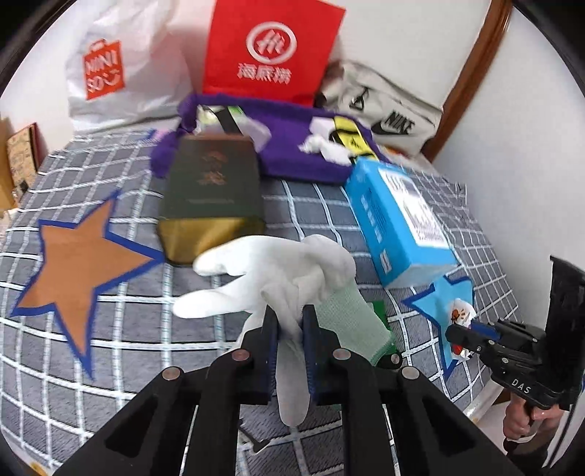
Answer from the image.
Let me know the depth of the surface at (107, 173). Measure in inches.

8.2 inches

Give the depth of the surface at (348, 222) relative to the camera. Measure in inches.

10.4 inches

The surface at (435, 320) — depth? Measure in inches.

8.4 inches

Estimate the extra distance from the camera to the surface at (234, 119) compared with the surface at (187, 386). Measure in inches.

8.9 inches

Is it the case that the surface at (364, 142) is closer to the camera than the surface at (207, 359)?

no

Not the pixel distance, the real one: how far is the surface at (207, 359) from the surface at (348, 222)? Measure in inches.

8.4 inches

